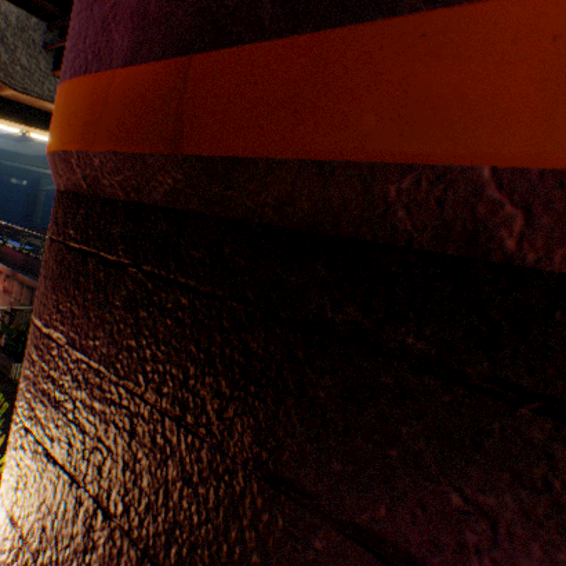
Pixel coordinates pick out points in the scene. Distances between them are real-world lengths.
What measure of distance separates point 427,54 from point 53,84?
13.1 metres

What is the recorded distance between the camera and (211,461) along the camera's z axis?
127 centimetres

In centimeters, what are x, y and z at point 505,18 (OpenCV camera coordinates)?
(41, -48, 77)

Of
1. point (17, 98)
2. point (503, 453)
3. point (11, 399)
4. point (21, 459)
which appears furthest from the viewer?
point (17, 98)

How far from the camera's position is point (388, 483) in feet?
3.18

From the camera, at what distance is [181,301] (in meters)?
1.36

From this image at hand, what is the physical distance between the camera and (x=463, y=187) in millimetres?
830

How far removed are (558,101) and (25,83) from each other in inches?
517

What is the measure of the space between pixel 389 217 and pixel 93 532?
146 centimetres

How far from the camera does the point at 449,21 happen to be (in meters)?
0.82

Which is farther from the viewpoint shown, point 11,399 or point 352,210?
point 11,399

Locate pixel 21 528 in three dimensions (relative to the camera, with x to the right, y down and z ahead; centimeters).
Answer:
(-107, 98, 191)

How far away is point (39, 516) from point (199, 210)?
4.64ft

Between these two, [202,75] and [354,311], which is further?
[202,75]

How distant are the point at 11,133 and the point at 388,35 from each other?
104 ft

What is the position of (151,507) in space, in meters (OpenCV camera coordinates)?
(-0.40, 0.66, 1.41)

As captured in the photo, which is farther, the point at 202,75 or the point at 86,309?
the point at 86,309

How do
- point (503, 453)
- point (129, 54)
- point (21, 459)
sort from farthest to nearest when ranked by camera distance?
point (21, 459) → point (129, 54) → point (503, 453)

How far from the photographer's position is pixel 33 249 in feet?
105

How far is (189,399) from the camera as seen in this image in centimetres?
133

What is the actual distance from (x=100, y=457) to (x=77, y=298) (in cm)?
58

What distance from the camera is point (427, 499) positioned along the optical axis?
3.03 feet

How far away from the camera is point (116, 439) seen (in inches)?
60.5
